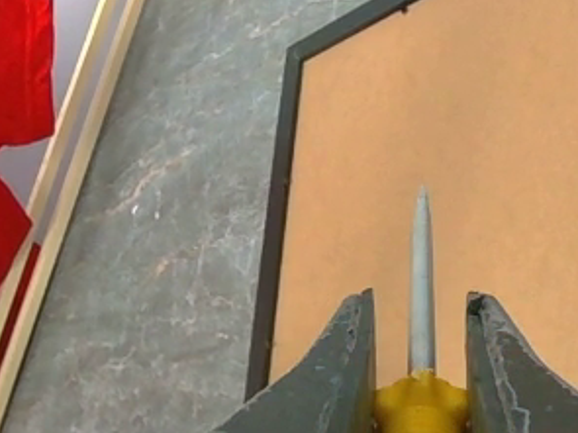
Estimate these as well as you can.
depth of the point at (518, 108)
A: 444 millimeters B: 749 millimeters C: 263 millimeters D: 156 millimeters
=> A
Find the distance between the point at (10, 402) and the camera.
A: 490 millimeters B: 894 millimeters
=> B
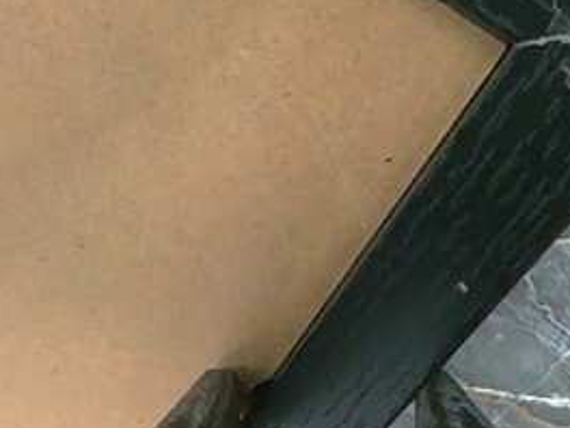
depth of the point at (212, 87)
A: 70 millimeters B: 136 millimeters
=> B
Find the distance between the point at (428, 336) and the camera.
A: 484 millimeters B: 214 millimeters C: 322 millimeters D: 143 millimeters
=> D
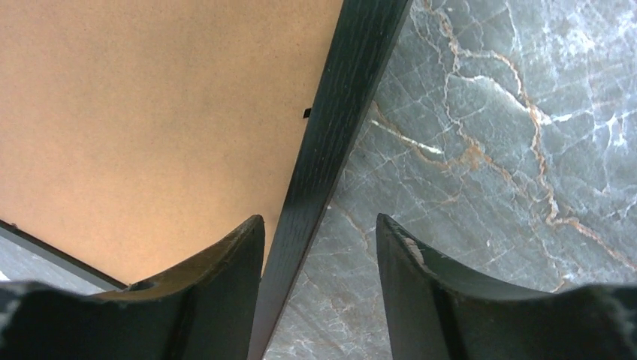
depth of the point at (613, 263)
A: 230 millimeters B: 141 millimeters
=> B
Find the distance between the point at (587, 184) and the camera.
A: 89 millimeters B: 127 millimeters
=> B
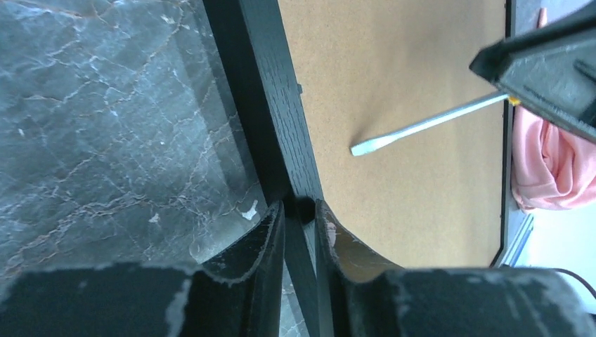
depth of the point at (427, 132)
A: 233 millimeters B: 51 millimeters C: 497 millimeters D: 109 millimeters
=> A
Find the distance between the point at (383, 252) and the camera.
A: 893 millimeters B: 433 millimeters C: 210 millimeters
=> C
